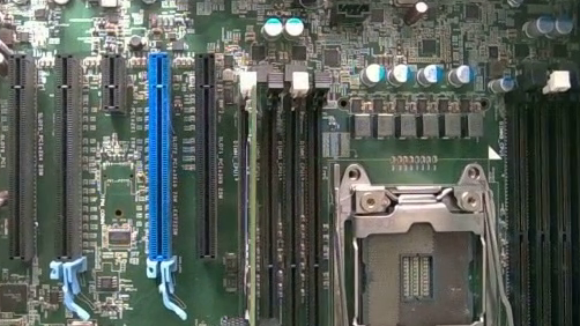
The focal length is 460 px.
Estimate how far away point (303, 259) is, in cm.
20.5
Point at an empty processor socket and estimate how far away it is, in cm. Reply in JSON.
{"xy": [416, 274], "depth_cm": 20.7}
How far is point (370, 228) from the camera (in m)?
0.202
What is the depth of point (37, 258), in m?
0.205
